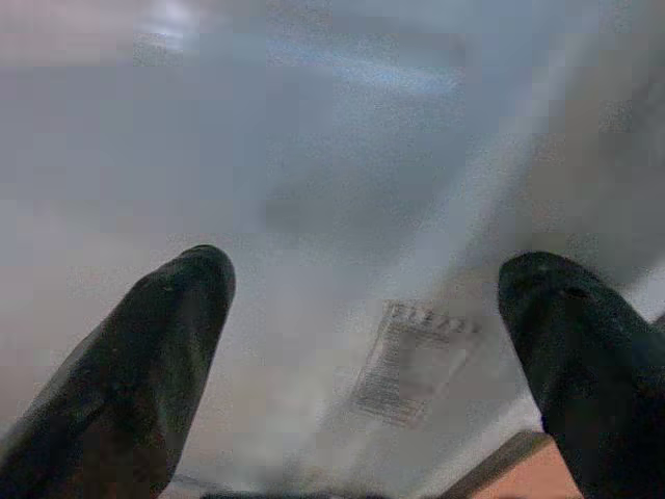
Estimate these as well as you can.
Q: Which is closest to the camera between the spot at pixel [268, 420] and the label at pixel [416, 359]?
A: The label at pixel [416, 359].
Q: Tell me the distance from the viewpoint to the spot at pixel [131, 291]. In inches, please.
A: 3.5 in.
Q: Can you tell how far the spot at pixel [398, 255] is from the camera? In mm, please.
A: 120 mm.
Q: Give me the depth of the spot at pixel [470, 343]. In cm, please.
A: 12.7 cm.
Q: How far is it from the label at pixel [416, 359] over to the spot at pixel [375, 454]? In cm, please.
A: 7.7 cm.
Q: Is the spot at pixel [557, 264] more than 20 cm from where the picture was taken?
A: No.
